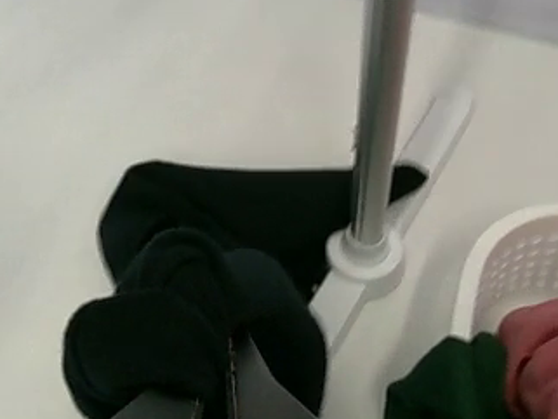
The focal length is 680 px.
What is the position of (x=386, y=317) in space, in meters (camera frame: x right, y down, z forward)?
(0.077, 0.078, 0.496)

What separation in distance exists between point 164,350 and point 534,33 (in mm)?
645

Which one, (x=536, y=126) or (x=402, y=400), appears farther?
(x=536, y=126)

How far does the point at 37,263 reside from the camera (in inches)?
20.91

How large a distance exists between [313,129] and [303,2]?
173 millimetres

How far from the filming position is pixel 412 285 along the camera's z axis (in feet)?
1.677

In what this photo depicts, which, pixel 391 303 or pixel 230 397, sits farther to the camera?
pixel 391 303

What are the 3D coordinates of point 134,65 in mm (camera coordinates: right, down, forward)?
(-140, -139, 659)

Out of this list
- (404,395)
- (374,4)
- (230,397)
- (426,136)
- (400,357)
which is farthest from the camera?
(426,136)

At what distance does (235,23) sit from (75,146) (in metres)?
0.209

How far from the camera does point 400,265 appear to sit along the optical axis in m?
0.501

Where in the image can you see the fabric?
(178, 310)

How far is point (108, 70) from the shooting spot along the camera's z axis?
2.152ft

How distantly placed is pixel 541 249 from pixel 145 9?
462mm

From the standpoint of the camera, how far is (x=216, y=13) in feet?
2.298

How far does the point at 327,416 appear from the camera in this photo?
1.492 ft

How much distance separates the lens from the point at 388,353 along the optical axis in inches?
18.86

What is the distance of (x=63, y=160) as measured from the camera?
0.592 meters
